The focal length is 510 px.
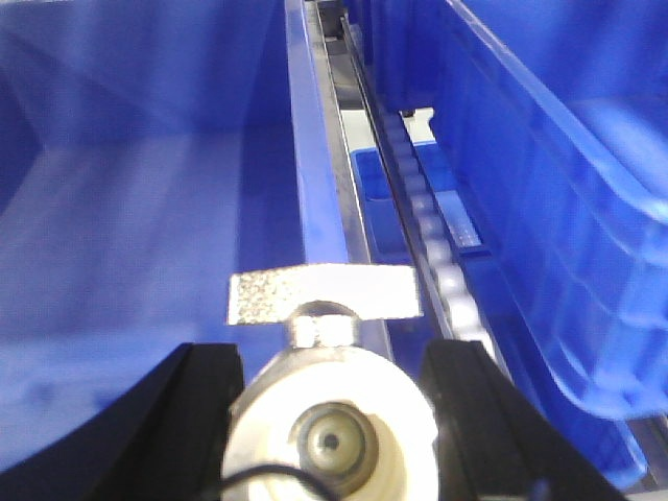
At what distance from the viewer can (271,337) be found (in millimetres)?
206

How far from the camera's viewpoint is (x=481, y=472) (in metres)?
0.072

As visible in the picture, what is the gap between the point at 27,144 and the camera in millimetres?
591

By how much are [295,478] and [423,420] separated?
0.025 m

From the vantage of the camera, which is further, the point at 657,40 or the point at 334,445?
the point at 657,40

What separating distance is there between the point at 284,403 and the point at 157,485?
2.7 centimetres

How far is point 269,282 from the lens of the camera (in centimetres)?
11.3

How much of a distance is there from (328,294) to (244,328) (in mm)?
103

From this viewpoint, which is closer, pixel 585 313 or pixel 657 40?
pixel 585 313

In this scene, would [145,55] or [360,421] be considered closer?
[360,421]

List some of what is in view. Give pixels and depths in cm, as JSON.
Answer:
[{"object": "roller track", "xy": [419, 204], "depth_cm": 53.2}, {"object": "open blue box", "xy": [124, 209], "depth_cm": 52.8}, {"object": "valve", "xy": [329, 412], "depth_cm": 9.7}]

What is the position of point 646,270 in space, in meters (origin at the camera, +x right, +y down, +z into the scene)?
(0.157, 0.021, 0.250)

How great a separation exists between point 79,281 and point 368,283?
413 mm

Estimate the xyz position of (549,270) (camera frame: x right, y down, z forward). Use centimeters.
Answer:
(15.1, 2.9, 34.2)

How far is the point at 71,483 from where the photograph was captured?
0.062 metres

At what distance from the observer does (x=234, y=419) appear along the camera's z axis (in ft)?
0.312

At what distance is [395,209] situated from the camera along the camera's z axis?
0.556 m

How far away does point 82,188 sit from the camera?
557 mm
